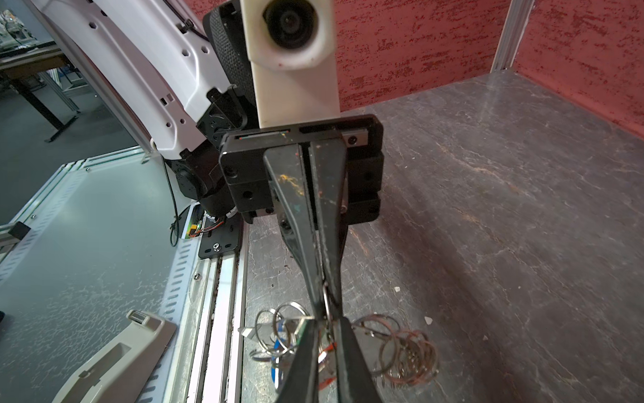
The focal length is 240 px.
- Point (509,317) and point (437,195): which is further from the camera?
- point (437,195)
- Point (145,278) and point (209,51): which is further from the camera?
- point (145,278)
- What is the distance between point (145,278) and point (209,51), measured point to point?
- 0.359 metres
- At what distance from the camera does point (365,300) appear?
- 0.324 metres
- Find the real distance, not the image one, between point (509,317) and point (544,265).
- 0.091 metres
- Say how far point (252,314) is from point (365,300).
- 0.156 metres
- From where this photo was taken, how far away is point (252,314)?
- 0.339 metres
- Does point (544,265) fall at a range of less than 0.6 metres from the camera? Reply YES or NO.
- YES
